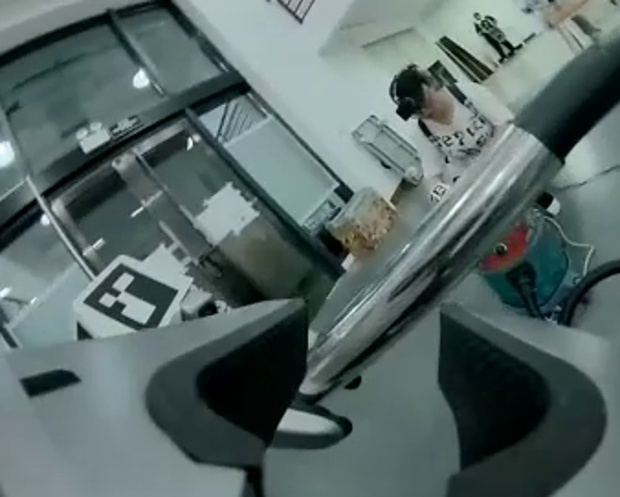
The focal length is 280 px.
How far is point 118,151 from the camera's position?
2.45 metres

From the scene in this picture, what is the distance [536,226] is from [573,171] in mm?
858

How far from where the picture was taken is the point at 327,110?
3335 mm

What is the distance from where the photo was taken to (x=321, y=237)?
10.815 ft

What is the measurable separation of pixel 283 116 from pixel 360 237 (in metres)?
1.83

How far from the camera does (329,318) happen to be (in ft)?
8.83

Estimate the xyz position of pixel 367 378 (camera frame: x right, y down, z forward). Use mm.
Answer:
(303, 754, 1576)

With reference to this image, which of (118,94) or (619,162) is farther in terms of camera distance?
(118,94)

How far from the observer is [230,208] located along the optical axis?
287.2 centimetres

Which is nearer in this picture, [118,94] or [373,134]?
[118,94]

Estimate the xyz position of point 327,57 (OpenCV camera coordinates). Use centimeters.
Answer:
(16.8, -286.9, 357.6)

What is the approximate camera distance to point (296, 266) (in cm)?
306.3

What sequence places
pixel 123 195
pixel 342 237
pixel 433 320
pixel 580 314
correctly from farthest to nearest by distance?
pixel 342 237
pixel 123 195
pixel 433 320
pixel 580 314

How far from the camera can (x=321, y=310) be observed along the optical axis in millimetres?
2969

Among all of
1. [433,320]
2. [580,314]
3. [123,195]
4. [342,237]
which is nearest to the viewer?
[580,314]

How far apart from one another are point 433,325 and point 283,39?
4.01 meters

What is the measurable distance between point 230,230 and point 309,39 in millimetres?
3061

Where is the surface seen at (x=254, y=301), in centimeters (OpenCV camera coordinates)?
(-53.8, 51.6, 279.4)

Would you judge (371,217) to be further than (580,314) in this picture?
Yes

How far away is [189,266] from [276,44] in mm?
3044

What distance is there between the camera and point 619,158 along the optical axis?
2.621 ft

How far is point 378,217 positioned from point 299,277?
1.08 metres

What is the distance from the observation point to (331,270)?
321.0 cm
